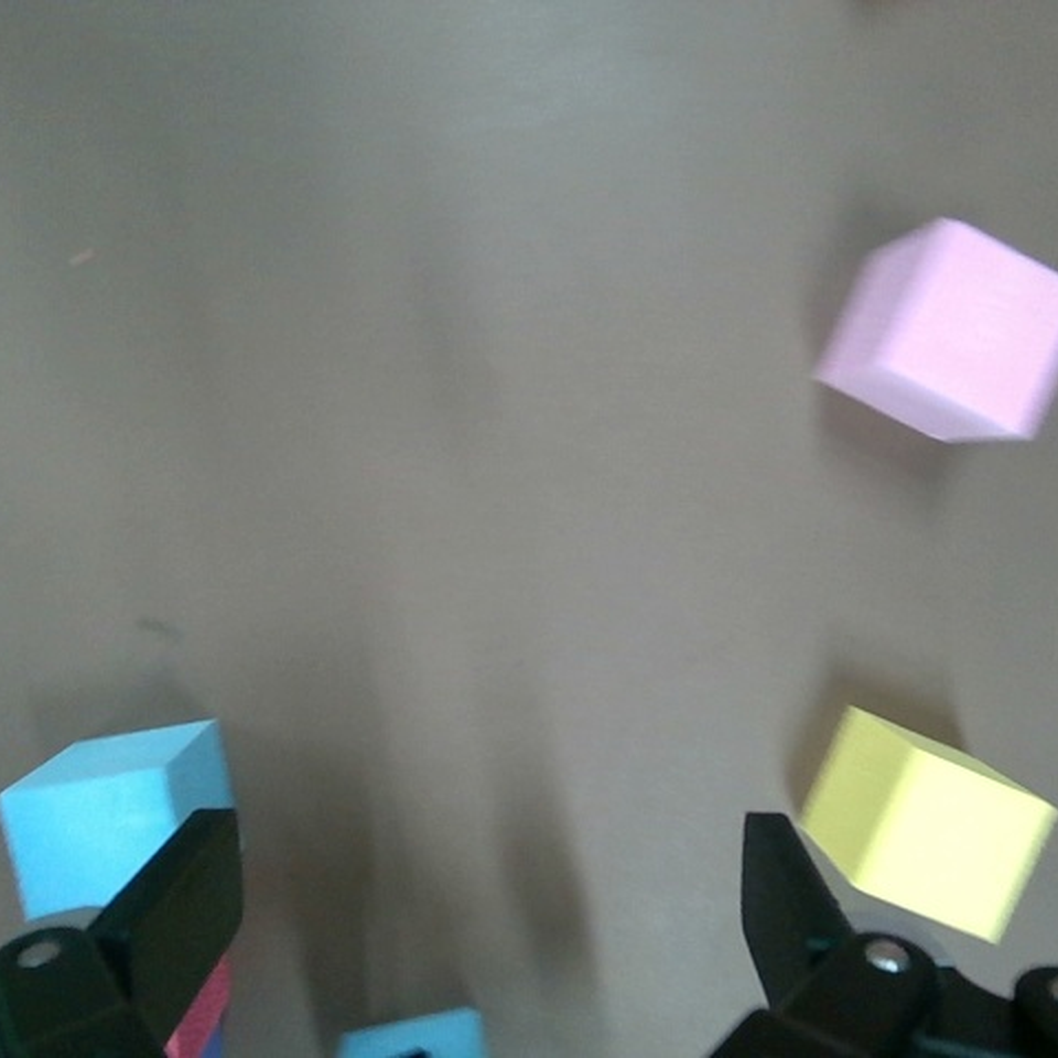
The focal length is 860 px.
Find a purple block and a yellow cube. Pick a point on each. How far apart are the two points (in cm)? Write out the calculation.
Purple block: at (957, 336), depth ≈ 31.6 cm
Yellow cube: at (937, 836), depth ≈ 32.7 cm
Gap in the image plane ≈ 19.0 cm
Depth gap = 32.7 − 31.6 = 1.1 cm
Distance = √(gap in the image plane² + depth gap²) = √(19.0² + 1.1²) = 19.0 cm
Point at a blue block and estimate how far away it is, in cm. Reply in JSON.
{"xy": [84, 821], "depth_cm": 29.9}
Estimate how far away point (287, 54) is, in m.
0.346
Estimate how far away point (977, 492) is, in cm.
38.2
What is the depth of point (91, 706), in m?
0.361
